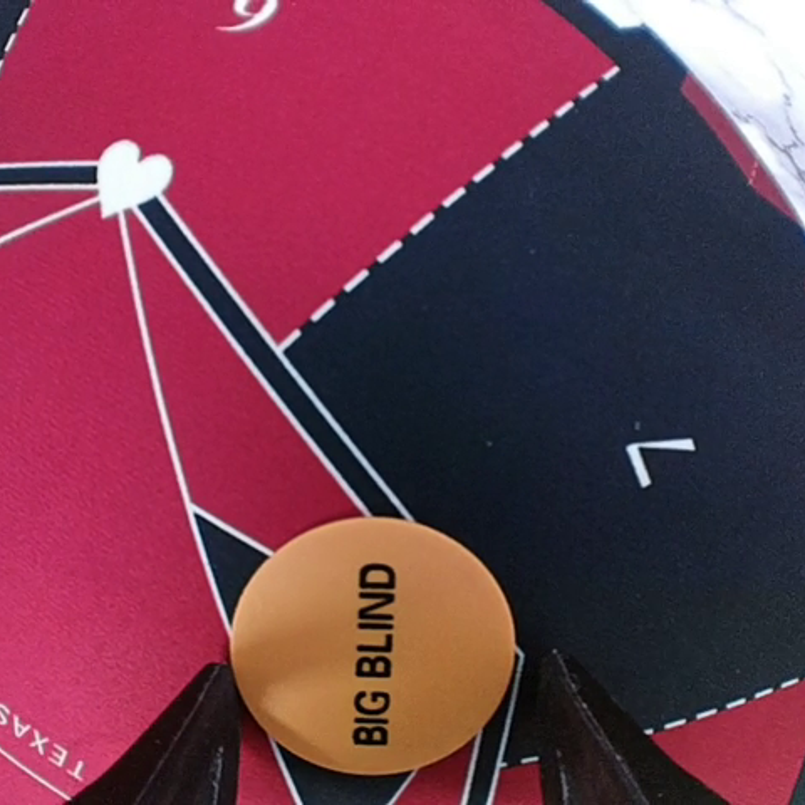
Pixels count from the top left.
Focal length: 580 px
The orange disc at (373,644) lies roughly 11 mm from the fingertips.
